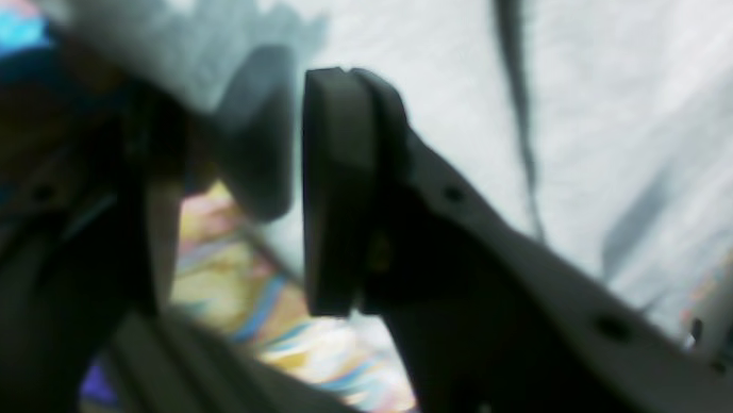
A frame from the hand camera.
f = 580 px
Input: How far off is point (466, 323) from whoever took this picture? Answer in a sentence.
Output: Point (466, 323) sits about 3 inches away.
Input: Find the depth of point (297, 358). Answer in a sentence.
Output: Point (297, 358) sits about 8 inches away.
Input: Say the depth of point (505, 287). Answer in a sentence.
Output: It's 3 inches away.
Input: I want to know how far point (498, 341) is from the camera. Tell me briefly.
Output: Somewhere near 3 inches.
